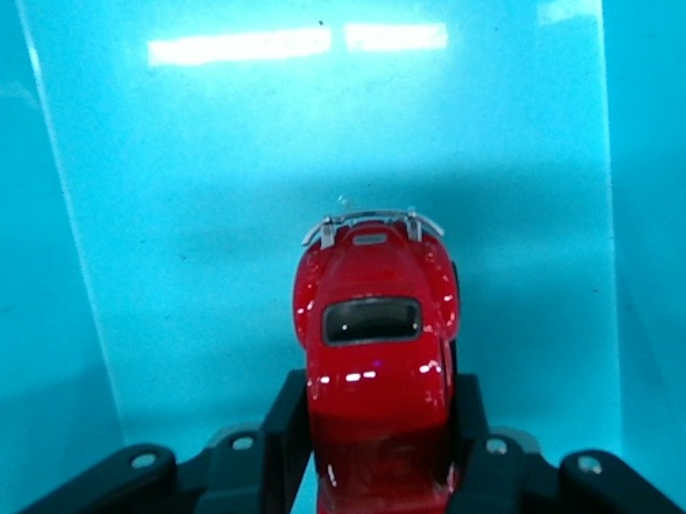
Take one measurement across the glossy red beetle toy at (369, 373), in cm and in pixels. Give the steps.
Actual size ~ 3.7 cm
Opposite edges: (306, 373), (453, 373)
Size in pixels = 453 - 306 = 147 px
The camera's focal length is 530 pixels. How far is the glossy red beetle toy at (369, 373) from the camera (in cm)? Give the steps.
Distance from the camera = focal length * actual size / size in pixels = 530 * 3.7 / 147 = 13.3 cm
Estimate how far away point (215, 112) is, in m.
0.199
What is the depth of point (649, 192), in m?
0.183
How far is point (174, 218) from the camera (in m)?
0.205
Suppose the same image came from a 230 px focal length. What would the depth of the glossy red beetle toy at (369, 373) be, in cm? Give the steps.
Distance from the camera = focal length * actual size / size in pixels = 230 * 3.7 / 147 = 5.8 cm
